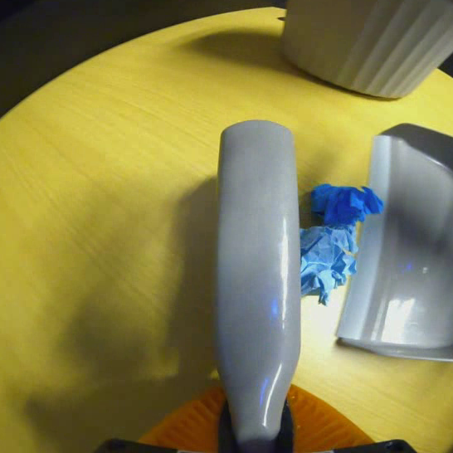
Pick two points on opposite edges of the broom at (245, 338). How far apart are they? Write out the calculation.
Actual size ≈ 3.0 cm
Edge pixels: (216, 338), (300, 338)
Size in the image = 300 − 216 = 84 px
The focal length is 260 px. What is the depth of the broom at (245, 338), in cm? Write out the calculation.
Distance from the camera = focal length × actual size / size in the image = 260 × 3.0 / 84 = 9.3 cm
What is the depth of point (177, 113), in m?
0.182
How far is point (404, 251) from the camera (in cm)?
18.5
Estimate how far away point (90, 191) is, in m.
0.164
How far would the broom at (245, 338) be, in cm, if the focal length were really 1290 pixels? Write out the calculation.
Distance from the camera = focal length × actual size / size in the image = 1290 × 3.0 / 84 = 46.1 cm
